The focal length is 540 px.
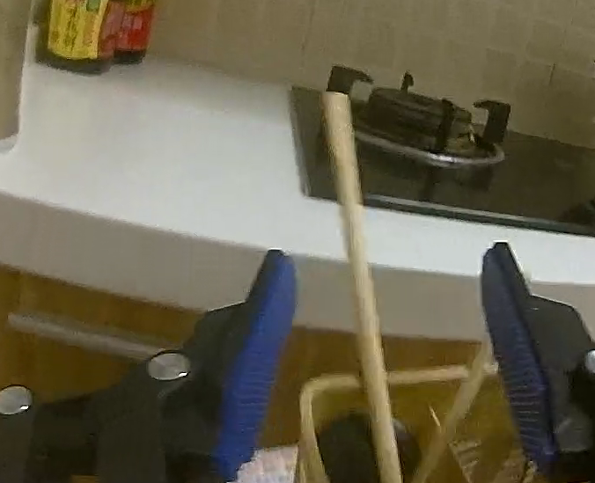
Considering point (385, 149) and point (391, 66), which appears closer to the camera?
point (385, 149)

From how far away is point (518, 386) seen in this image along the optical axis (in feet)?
0.29

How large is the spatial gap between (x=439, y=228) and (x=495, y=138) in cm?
30.1

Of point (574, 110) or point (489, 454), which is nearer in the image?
point (489, 454)

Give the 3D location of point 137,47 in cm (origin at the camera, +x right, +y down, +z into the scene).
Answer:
(-22.6, -25.3, 68.6)

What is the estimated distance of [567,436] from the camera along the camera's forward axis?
2.72 inches

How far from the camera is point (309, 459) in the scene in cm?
13.9

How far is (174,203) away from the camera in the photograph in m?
0.34

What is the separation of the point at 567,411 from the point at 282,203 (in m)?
0.31

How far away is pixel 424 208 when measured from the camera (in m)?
0.41

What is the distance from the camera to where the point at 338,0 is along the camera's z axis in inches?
31.26

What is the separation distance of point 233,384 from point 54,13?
23.91 inches

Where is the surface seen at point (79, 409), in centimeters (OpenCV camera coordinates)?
(-3.5, 2.8, 7.8)

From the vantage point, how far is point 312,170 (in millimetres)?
433

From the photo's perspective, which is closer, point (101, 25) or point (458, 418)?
point (458, 418)

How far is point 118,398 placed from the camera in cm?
7.9

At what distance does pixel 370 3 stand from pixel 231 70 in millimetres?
247

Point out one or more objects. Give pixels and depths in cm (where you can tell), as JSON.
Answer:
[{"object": "thinner chopstick", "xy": [453, 418], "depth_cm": 16.0}, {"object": "long pale wooden stick", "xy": [365, 303]}]
